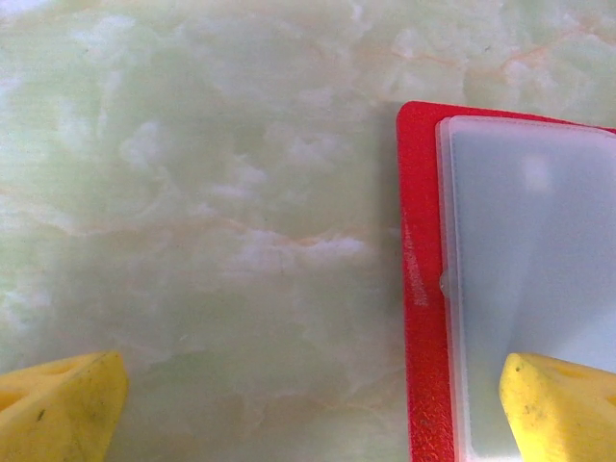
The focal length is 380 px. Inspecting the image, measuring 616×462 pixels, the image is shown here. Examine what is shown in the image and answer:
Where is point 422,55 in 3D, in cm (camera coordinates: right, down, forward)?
(3.9, -6.0, 12.9)

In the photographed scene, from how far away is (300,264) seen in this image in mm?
108

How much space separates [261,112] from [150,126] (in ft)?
0.109

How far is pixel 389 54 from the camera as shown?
127 millimetres

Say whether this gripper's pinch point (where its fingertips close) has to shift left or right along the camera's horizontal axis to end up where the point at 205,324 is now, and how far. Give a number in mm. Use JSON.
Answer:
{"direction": "left", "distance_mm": 29}

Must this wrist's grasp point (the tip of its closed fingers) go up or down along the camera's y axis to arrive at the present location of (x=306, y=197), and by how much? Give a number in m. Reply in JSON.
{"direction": "up", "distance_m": 0.040}

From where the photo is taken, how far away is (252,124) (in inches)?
4.56

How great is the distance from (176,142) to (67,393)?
7.0 centimetres

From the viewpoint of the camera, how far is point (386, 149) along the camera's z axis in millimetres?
119

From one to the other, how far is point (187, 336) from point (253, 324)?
0.058 ft

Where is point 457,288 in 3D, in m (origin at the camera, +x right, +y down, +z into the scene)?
(0.041, 0.016, 0.102)

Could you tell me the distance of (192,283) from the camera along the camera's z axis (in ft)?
0.341

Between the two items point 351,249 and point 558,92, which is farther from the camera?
point 558,92

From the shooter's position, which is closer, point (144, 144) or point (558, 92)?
point (144, 144)

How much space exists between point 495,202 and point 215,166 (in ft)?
0.268

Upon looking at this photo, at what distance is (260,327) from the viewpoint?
10.3cm

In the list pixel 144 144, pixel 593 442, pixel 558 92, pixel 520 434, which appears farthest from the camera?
pixel 558 92

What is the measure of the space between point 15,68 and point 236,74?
0.212 ft

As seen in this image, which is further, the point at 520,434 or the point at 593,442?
the point at 520,434

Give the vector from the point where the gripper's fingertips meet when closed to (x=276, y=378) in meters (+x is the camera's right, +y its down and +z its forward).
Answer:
(-0.009, 0.010, 0.006)

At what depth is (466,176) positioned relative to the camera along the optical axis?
10.9 cm

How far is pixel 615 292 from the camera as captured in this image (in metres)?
0.106

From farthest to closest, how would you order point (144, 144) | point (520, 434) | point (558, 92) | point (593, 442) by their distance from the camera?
point (558, 92), point (144, 144), point (520, 434), point (593, 442)

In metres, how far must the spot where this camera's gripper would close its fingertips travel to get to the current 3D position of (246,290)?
0.024

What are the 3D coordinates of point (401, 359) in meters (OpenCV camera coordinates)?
(0.026, 0.036, 0.106)

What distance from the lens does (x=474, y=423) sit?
0.316 feet
